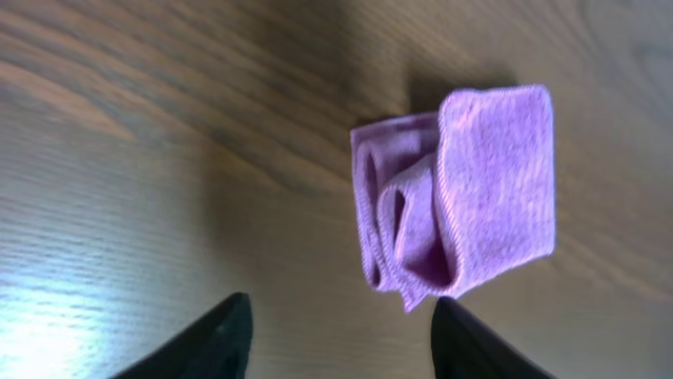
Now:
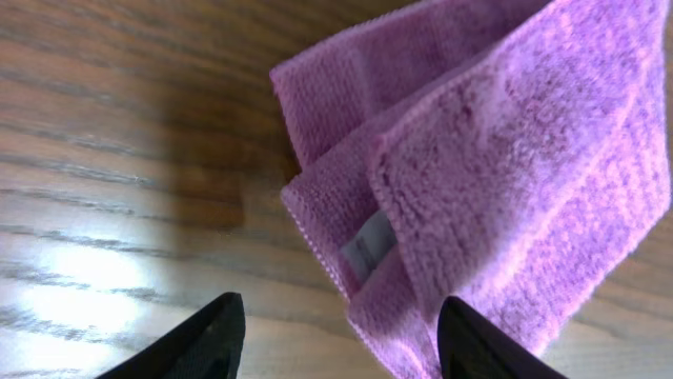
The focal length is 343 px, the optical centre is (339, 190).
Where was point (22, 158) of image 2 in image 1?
[241, 51]
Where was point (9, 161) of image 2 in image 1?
[236, 51]
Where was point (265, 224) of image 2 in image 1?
[346, 118]
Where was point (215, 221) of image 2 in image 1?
[321, 109]
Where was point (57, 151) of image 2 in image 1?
[256, 51]
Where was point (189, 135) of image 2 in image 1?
[316, 59]
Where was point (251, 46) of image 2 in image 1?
[350, 22]
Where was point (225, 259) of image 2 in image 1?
[323, 133]
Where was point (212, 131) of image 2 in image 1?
[327, 59]
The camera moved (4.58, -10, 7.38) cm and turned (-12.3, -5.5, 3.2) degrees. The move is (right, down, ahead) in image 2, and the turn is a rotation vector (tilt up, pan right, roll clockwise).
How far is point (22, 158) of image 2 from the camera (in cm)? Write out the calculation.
In image 1: (241, 51)
Lens distortion: small
Without the rotation = (241, 51) rotated by (12.3, 5.5, -3.2) degrees = (256, -34)
Disparity in x = 256 - 22 = 234 px
Pixels from centre = 256 - 339 = -83 px
Depth = (focal length * move right - pixels from centre * move ahead) / disparity = (343 * 4.58 - (-83) * 7.38) / 234 = (1570.94 - (-612.54)) / 234 = 2183.48 / 234 = 9.3 cm
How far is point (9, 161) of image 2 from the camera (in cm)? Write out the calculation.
In image 1: (236, 51)
Lens distortion: small
Without the rotation = (236, 51) rotated by (12.3, 5.5, -3.2) degrees = (251, -33)
Disparity in x = 251 - 9 = 242 px
Pixels from centre = 251 - 339 = -88 px
Depth = (focal length * move right - pixels from centre * move ahead) / disparity = (343 * 4.58 - (-88) * 7.38) / 242 = (1570.94 - (-649.44)) / 242 = 2220.38 / 242 = 9.2 cm
